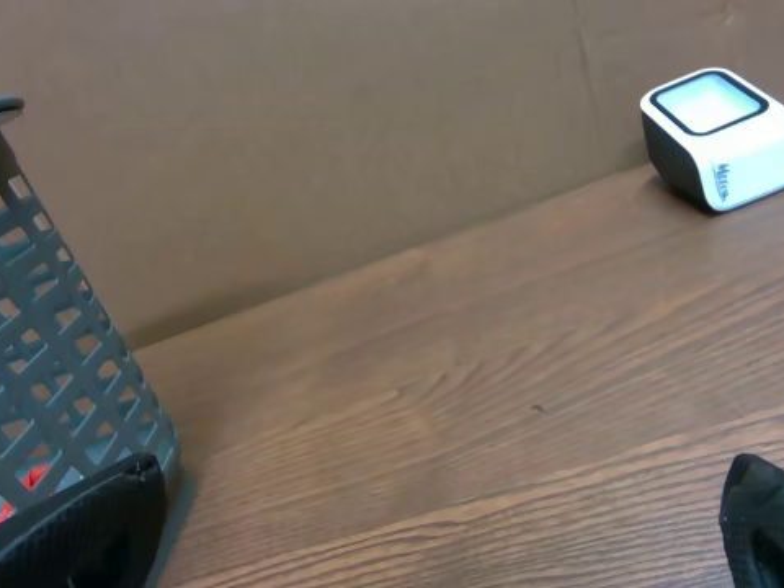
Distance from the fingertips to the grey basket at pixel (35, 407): 26.8cm.
